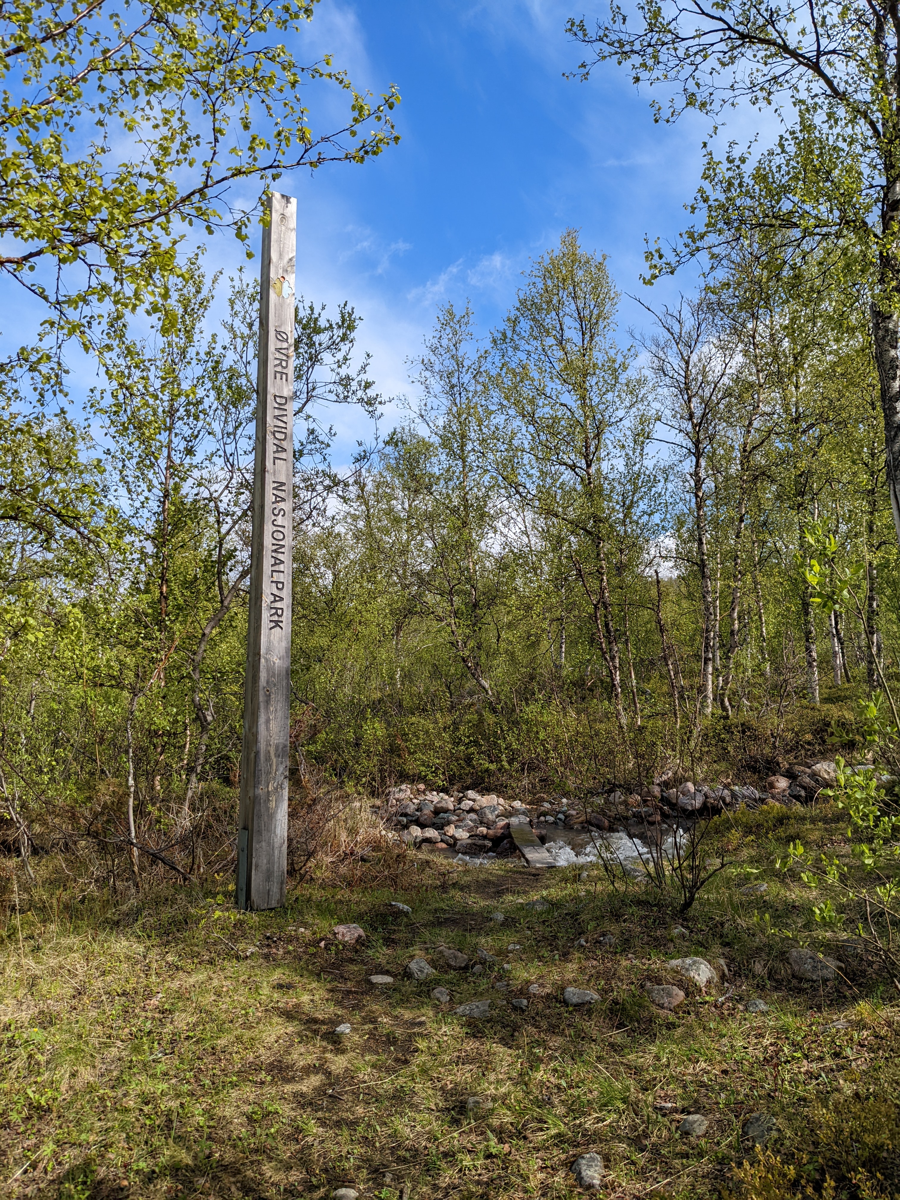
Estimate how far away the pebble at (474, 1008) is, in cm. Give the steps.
Opposite edges: (453, 1010), (490, 1008)
Actual size ≈ 20.7 cm
Size in pixels = √((490 − 453)² + (1010 − 1008)²) = 37 px
Focal length ≈ 670 px
Depth = focal length × actual size / size in pixels = 670 × 20.7 / 37 = 374.8 cm
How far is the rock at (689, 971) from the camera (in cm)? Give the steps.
Opposite edges: (675, 959), (715, 983)
Actual size ≈ 26.9 cm
Size in pixels = √((715 − 675)² + (983 − 959)²) = 47 px
Depth = focal length × actual size / size in pixels = 670 × 26.9 / 47 = 383.5 cm
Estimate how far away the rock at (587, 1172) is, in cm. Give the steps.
Opposite edges: (592, 1152), (592, 1188)
Actual size ≈ 13.5 cm
Size in pixels = 1188 − 1152 = 36 px
Depth = focal length × actual size / size in pixels = 670 × 13.5 / 36 = 251.2 cm
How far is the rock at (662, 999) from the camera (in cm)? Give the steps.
Opposite edges: (644, 991), (684, 1000)
Actual size ≈ 22.4 cm
Size in pixels = √((684 − 644)² + (1000 − 991)²) = 41 px
Depth = focal length × actual size / size in pixels = 670 × 22.4 / 41 = 366.0 cm
